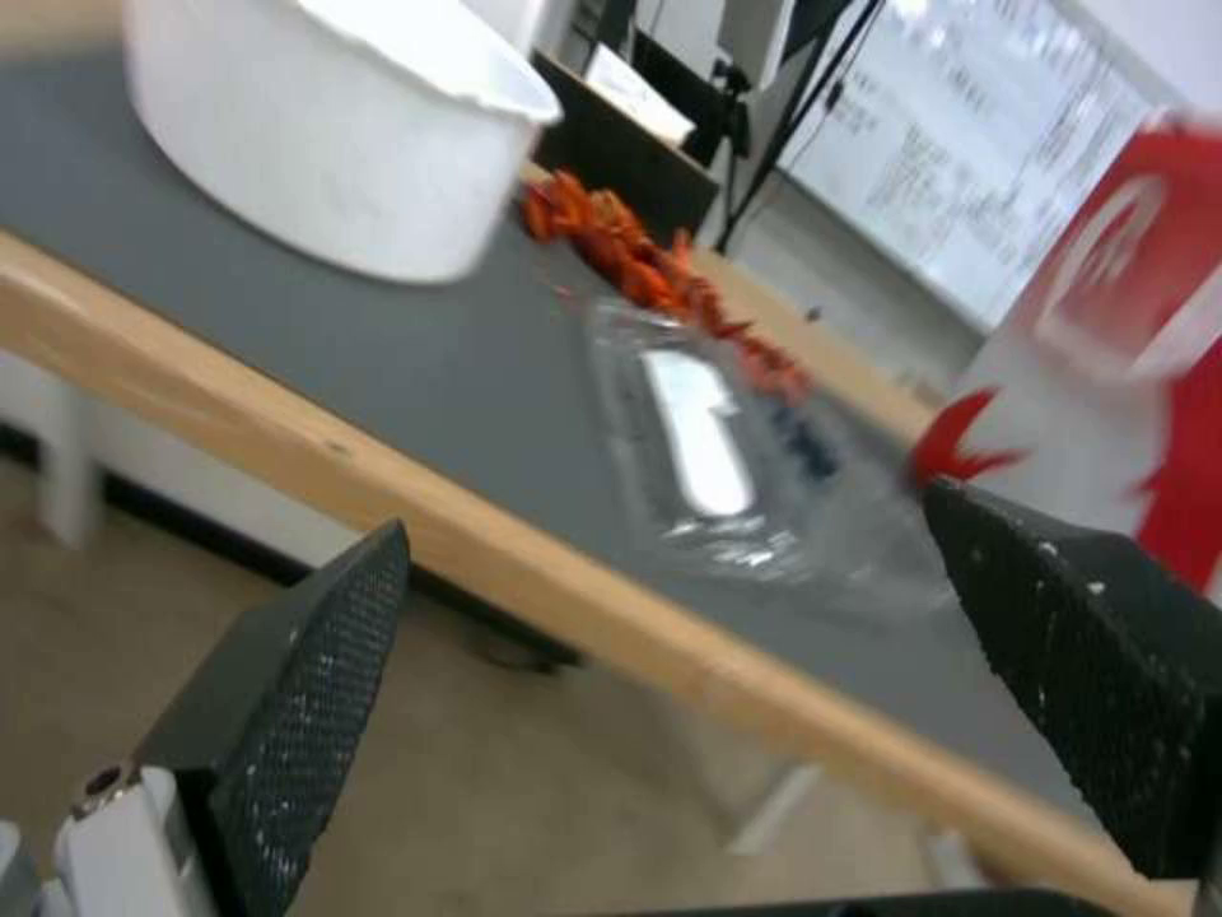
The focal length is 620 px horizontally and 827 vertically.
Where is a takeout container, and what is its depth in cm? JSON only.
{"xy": [367, 129], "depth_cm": 27.2}
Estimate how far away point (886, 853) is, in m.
1.49
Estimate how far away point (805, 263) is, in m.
2.89
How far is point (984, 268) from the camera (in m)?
2.63
